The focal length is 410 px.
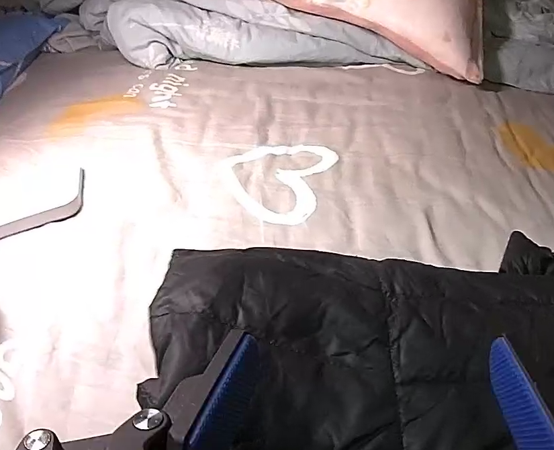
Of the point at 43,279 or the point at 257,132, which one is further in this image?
the point at 257,132

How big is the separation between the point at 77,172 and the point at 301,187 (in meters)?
0.241

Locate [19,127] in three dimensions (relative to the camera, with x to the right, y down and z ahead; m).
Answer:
(-0.388, -0.138, 0.512)

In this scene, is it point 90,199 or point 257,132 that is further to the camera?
point 257,132

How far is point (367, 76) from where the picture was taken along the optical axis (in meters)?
0.595

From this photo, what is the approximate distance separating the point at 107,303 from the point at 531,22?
2.678 ft

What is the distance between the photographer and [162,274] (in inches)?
11.94

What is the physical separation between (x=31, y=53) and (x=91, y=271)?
67.2cm

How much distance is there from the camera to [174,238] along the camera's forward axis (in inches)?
13.13

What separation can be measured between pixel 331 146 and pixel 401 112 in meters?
0.129

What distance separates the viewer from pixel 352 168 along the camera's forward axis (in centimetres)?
41.6

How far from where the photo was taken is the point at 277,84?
57.5cm

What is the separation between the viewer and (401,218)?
35.2cm

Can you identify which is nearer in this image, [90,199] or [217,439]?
[217,439]

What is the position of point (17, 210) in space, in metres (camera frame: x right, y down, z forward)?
(-0.265, -0.014, 0.358)

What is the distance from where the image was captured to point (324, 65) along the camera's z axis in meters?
0.629

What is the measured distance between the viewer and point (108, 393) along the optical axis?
0.743 feet

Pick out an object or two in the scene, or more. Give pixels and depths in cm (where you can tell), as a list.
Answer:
- black puffer jacket (393,386)
- bed (373,158): 43.0 cm
